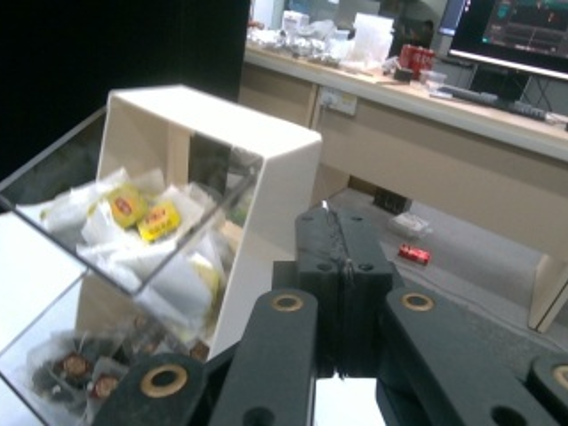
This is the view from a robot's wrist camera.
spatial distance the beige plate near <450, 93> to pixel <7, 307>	No beige plate in this image
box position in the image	<185, 169>
